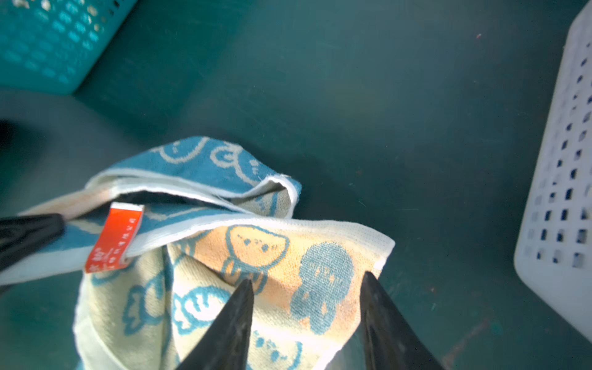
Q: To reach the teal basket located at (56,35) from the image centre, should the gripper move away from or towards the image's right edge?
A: away from
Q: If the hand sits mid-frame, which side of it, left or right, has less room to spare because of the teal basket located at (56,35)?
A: left
